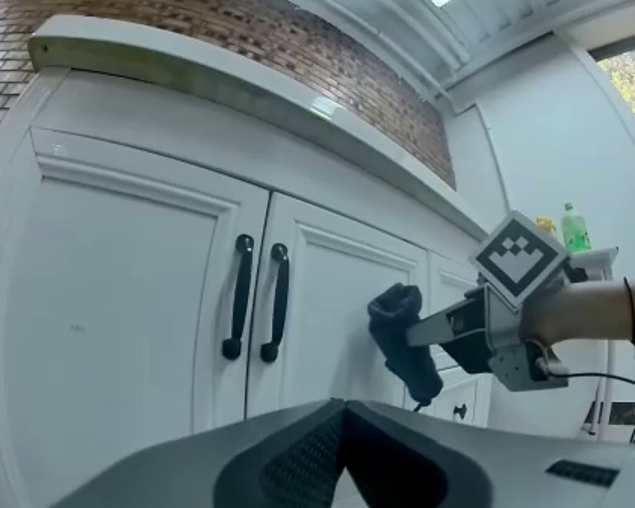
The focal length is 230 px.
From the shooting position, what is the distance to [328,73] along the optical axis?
1194mm

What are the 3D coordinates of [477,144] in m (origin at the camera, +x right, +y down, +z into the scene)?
(1.329, -0.986, 1.625)

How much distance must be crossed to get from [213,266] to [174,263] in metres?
0.039

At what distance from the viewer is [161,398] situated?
0.550ft

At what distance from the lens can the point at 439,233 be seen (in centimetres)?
45.4

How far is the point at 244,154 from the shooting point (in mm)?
268

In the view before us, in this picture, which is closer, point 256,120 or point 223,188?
point 223,188

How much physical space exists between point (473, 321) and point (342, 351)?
6.46 inches

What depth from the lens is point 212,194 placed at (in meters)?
0.241

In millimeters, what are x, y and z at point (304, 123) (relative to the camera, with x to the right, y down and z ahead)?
(-20, -179, 298)

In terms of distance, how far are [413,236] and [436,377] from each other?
25.3 cm

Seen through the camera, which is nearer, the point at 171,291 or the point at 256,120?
the point at 171,291

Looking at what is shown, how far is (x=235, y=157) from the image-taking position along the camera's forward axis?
262mm

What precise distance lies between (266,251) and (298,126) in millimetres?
182

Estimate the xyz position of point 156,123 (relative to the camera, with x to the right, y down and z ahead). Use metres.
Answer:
(-0.183, -0.152, 0.220)

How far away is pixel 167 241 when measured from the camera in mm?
209

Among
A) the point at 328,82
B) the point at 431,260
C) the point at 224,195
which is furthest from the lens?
the point at 328,82

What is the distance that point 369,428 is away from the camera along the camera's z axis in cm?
7.3

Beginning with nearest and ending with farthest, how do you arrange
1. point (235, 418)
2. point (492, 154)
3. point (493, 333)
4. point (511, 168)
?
point (493, 333) < point (235, 418) < point (511, 168) < point (492, 154)

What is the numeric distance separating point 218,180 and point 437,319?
0.278 m

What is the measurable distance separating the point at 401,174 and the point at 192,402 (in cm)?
43.6

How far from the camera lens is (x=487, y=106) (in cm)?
156.3
